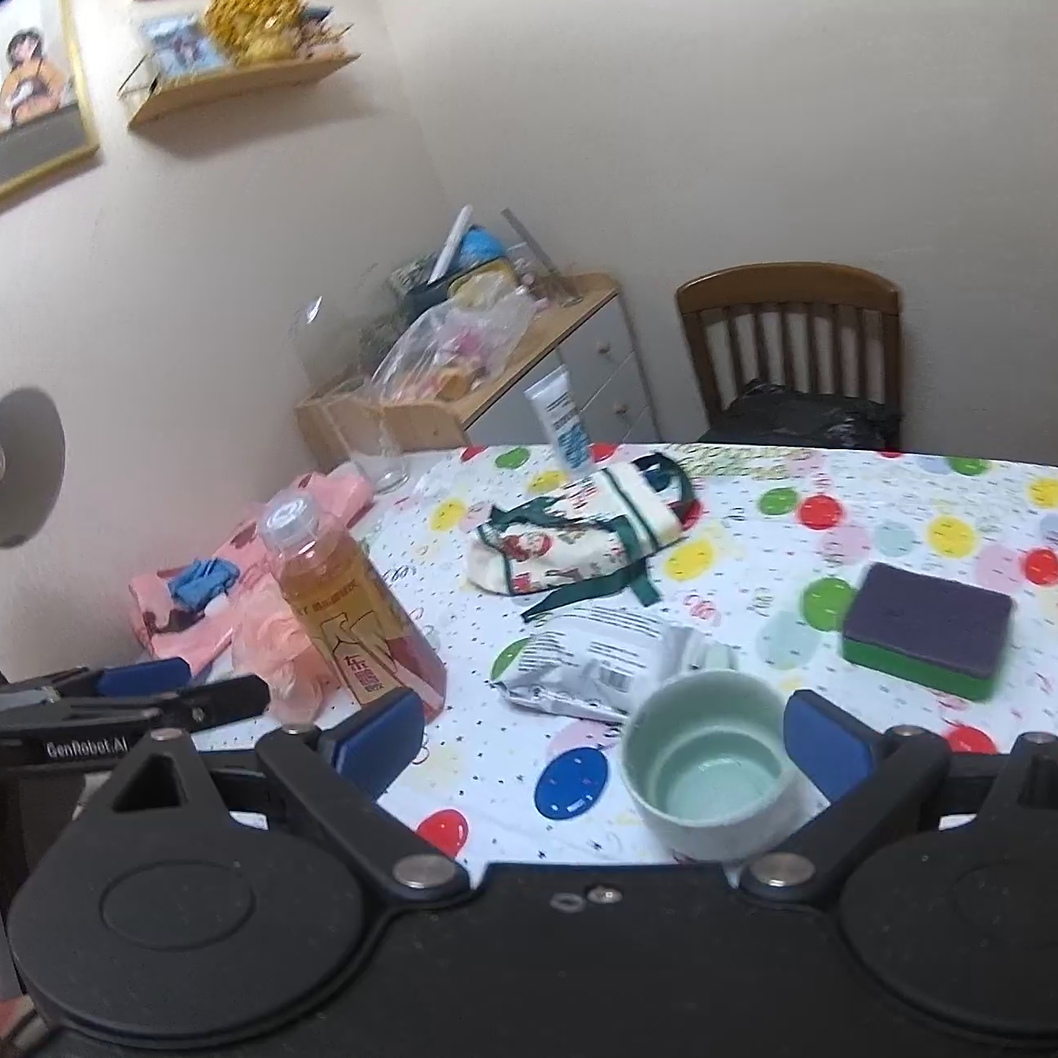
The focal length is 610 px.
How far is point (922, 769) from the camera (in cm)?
8.2
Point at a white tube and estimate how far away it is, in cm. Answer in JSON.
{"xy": [553, 405], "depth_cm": 54.6}
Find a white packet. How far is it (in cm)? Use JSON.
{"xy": [594, 662], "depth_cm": 36.3}
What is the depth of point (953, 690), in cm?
30.7
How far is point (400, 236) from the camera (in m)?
1.029
